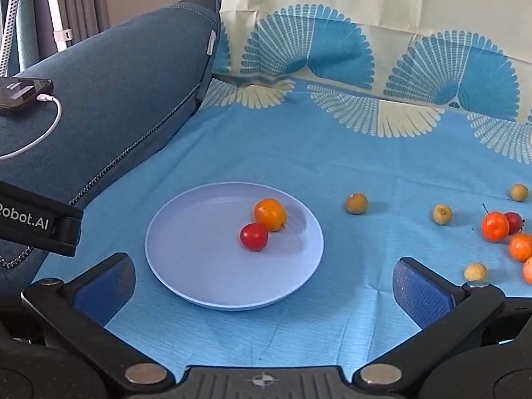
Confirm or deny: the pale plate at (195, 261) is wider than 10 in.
no
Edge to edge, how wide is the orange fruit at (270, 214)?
Probably around 1.5 in.
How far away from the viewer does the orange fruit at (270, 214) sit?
That's 17.9 in.
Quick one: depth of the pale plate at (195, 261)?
Maybe 16.4 in.
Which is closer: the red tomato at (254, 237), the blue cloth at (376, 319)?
the blue cloth
